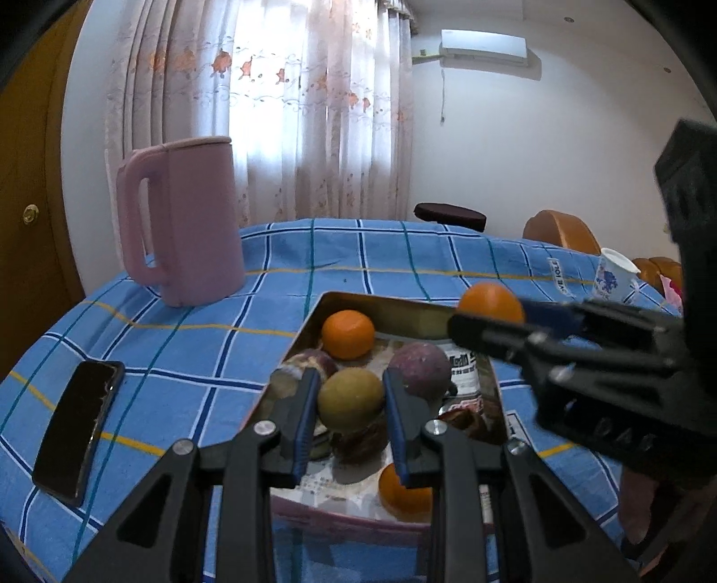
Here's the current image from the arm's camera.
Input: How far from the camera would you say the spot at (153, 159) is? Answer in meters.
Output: Approximately 0.206m
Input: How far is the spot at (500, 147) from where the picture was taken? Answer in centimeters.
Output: Approximately 188.9cm
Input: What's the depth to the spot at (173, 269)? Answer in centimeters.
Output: Approximately 28.7cm
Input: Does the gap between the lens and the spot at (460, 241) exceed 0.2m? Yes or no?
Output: Yes
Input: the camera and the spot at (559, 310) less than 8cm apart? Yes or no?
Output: No
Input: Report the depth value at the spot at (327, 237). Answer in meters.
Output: Approximately 0.431m
